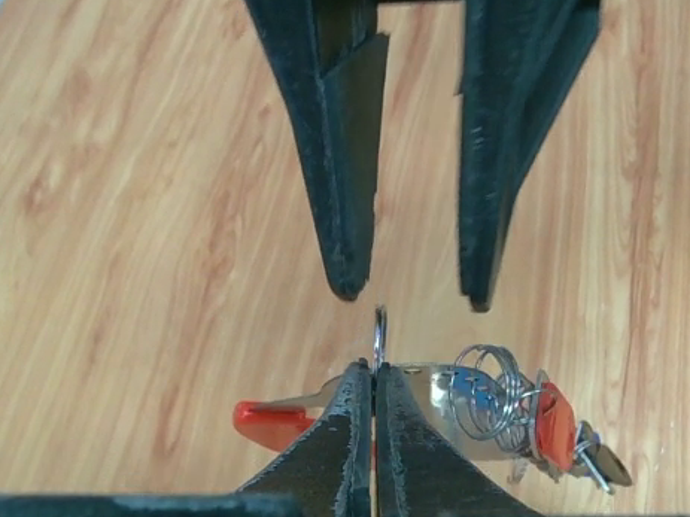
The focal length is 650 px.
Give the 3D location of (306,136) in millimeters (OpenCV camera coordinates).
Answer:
(-7, -23, 123)

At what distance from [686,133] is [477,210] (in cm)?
41.2

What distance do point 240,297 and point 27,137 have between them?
0.281 metres

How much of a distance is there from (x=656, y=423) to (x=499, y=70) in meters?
0.335

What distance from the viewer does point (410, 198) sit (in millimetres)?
483

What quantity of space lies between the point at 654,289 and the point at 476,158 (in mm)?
347

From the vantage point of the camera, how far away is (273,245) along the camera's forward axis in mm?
492

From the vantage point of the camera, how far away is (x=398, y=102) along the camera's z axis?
0.527 m

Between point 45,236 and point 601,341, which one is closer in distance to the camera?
point 601,341

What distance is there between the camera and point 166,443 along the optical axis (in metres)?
0.439

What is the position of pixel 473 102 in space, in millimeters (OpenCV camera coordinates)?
(22, -27, 111)

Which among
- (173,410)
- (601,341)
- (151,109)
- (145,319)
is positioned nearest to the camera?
(601,341)

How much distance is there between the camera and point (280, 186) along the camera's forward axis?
0.515m

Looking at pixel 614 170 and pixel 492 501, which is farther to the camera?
pixel 614 170

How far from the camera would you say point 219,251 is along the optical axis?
501 mm

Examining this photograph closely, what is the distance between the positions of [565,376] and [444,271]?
0.357ft

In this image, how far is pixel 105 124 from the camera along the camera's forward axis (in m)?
0.591

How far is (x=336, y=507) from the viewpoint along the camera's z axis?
0.070 m

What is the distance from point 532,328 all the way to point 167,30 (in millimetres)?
442

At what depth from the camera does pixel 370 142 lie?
0.148m

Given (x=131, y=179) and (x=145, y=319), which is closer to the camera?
(x=145, y=319)

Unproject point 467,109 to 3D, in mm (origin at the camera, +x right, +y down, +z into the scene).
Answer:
(21, -26, 112)

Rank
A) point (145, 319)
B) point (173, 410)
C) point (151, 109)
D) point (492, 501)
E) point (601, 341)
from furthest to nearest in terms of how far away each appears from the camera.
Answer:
point (151, 109)
point (145, 319)
point (173, 410)
point (601, 341)
point (492, 501)
